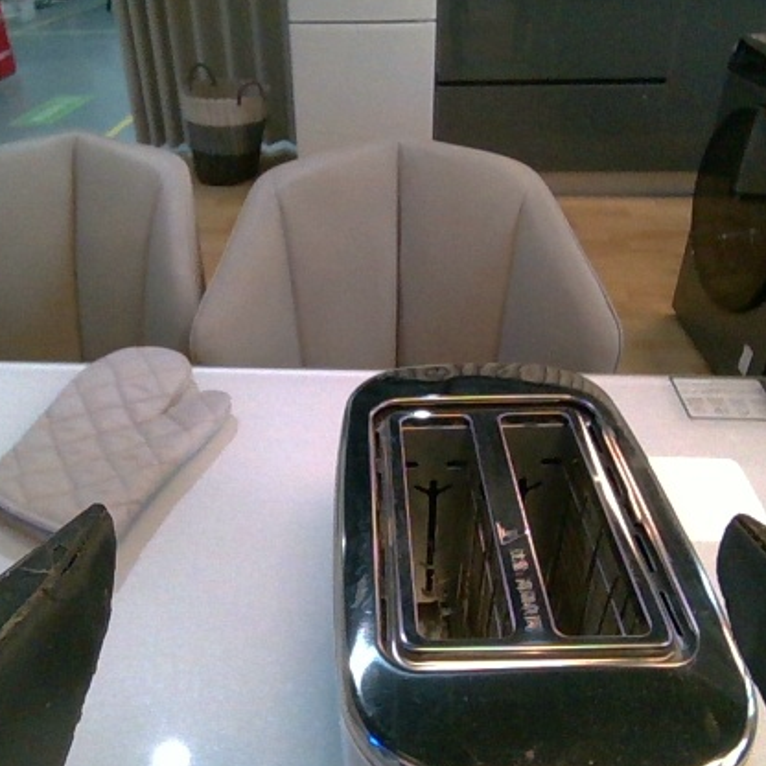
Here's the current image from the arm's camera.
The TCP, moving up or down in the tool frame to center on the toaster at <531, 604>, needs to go 15.8 cm down.
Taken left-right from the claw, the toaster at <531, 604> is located 6.2 cm right.
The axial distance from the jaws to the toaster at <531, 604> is 13.1 cm.
